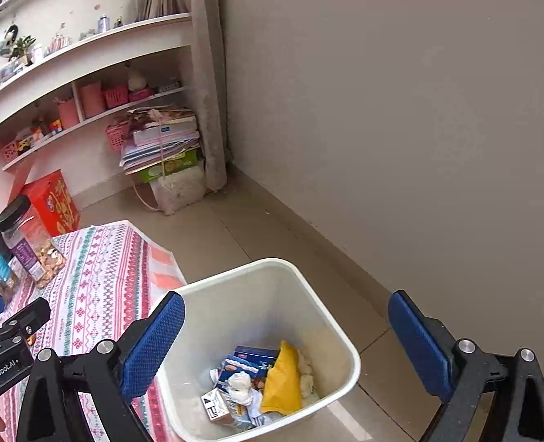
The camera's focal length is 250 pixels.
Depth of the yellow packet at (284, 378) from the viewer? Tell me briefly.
Around 13.6 in.
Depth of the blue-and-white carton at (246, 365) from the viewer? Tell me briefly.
Around 14.3 in.
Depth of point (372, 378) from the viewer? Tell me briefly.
Around 16.5 in.
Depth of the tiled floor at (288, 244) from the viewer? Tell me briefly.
Around 30.6 in.
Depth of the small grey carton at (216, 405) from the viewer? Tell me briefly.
Around 11.3 in.
